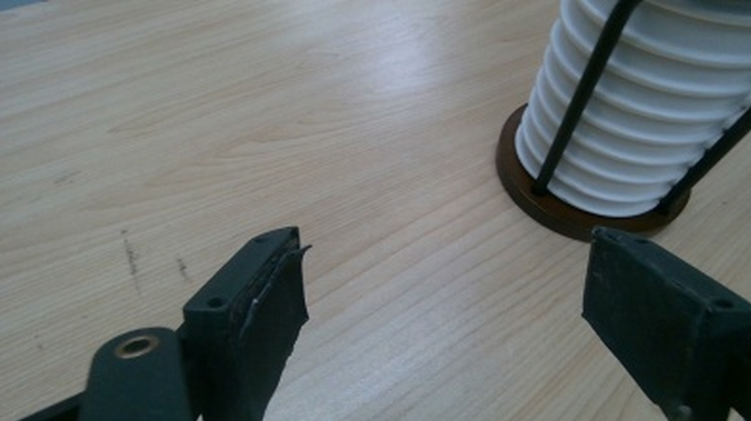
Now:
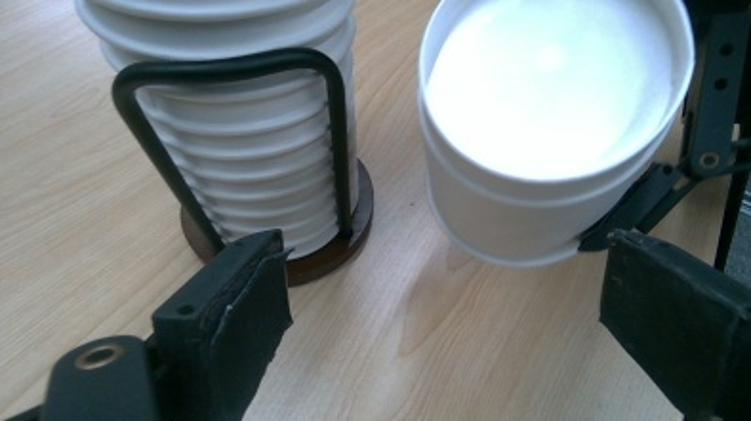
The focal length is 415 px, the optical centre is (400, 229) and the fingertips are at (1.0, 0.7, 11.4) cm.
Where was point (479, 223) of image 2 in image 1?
out of view
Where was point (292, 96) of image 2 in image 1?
out of view
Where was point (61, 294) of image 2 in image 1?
[388, 184]
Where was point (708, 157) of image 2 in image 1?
out of view
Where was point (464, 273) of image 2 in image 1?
out of view
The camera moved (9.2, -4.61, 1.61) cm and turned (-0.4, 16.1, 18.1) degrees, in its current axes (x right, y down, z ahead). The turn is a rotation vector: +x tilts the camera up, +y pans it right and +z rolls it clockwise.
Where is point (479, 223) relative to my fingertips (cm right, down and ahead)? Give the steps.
Match in image 1: out of view, so can't triangulate
Estimated depth ~ 13.9 cm
Right of the camera = (x - centre x) * depth / focal length = (479 - 400) * 13.9 / 415 = 2.6 cm
Down from the camera = (y - centre y) * depth / focal length = (223 - 229) * 13.9 / 415 = -0.2 cm
Offset = (right, down, depth) - fingertips = (2.6, -0.2, 13.9) - (1.0, 0.7, 11.4) = (1.6, -0.9, 2.5) cm
Between the fingers? no
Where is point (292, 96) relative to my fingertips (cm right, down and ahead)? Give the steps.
Match in image 1: out of view, so can't triangulate
Estimated depth ~ 14.3 cm
Right of the camera = (x - centre x) * depth / focal length = (292 - 400) * 14.3 / 415 = -3.7 cm
Down from the camera = (y - centre y) * depth / focal length = (96 - 229) * 14.3 / 415 = -4.6 cm
Offset = (right, down, depth) - fingertips = (-3.7, -4.6, 14.3) - (1.0, 0.7, 11.4) = (-4.7, -5.3, 2.9) cm
Between the fingers? no
